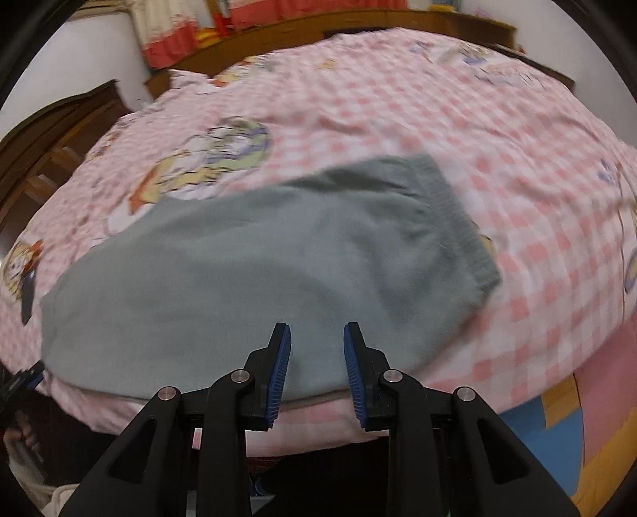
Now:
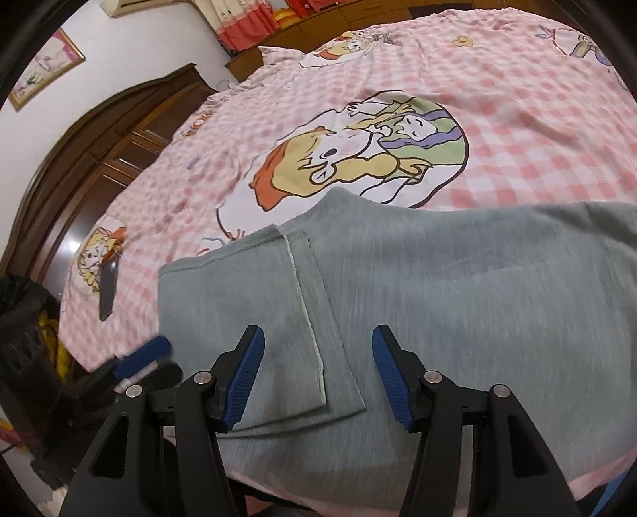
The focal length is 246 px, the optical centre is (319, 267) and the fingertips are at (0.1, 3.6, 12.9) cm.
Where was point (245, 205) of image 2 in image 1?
[123, 214]
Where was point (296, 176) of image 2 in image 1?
[152, 190]
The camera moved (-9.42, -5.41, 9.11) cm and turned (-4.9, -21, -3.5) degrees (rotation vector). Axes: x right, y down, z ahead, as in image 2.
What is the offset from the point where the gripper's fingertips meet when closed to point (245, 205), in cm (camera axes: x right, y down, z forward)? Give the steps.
In image 1: (123, 214)
Lens distortion: too large to triangulate
Depth ≈ 28.9 cm
Right of the camera ≈ -9.2 cm
Down from the camera ≈ -7.8 cm
Offset = (right, down, depth) − fingertips = (-9.2, -7.8, 28.9) − (0.1, 3.6, 12.9) = (-9.3, -11.4, 16.0) cm
Between the fingers? no
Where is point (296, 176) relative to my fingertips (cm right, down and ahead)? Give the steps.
In image 1: (152, 190)
Lens distortion: too large to triangulate
Depth ≈ 25.4 cm
Right of the camera ≈ -2.5 cm
Down from the camera ≈ -9.9 cm
Offset = (right, down, depth) − fingertips = (-2.5, -9.9, 25.4) − (0.1, 3.6, 12.9) = (-2.6, -13.5, 12.5) cm
Between the fingers? no
